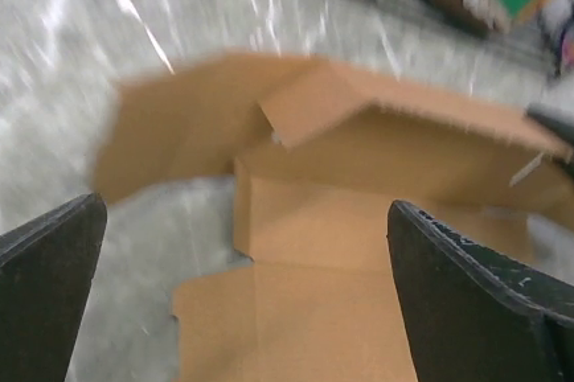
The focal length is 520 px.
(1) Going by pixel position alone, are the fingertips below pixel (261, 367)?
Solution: no
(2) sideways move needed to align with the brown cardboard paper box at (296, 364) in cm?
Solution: right by 2.3 cm
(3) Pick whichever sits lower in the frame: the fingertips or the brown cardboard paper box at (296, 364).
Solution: the brown cardboard paper box at (296, 364)
